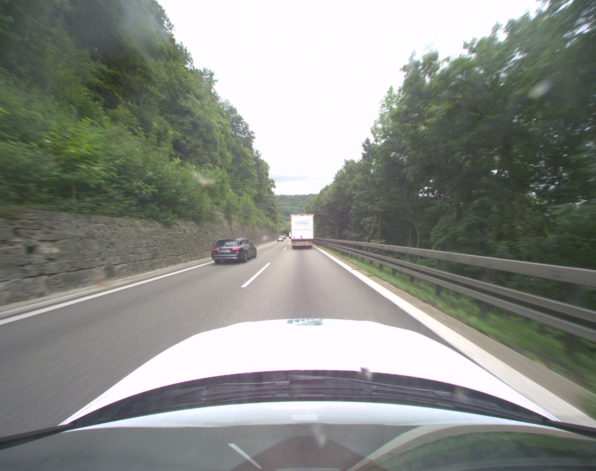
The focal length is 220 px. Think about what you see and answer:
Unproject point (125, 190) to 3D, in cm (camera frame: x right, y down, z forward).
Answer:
(-764, -187, 966)

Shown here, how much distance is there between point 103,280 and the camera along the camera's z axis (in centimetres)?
755

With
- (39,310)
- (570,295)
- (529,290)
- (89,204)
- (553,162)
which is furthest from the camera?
(553,162)

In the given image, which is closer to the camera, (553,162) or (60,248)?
(60,248)

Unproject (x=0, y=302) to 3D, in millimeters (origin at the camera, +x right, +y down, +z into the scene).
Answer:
(-6692, 1492, 4949)

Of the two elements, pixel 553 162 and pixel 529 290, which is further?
pixel 553 162

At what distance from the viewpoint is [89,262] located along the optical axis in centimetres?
727

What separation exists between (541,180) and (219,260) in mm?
15382

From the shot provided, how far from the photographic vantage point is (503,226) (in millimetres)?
15325

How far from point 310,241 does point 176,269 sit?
50.3 ft

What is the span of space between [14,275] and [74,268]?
4.51 feet

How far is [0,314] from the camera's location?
4754 millimetres

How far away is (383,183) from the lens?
22181 mm

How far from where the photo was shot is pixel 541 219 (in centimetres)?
784

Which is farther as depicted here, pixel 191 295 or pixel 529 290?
pixel 529 290

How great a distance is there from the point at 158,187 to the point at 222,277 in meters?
6.25

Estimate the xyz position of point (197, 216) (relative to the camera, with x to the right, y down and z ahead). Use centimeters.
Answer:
(-735, -126, 1567)

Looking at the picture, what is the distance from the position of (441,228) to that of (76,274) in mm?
15427

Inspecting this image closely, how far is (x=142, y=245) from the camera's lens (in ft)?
32.4

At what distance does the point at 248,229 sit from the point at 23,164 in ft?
85.6

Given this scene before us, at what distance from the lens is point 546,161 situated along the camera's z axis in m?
10.1

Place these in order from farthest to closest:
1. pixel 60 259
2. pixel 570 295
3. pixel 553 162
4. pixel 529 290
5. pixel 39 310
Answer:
pixel 553 162, pixel 529 290, pixel 60 259, pixel 39 310, pixel 570 295

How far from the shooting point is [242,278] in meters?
8.50
